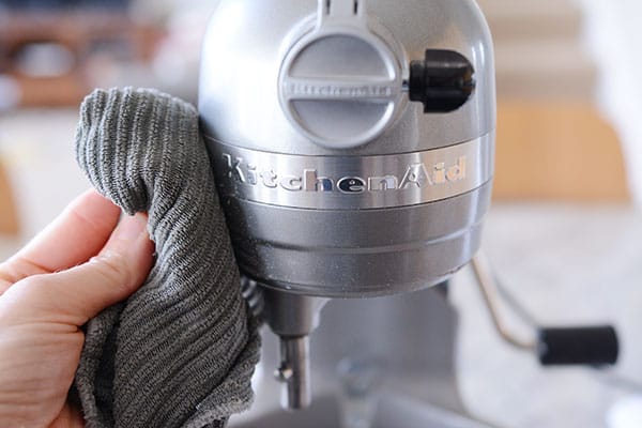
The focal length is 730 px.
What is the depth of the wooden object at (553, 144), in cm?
111.8
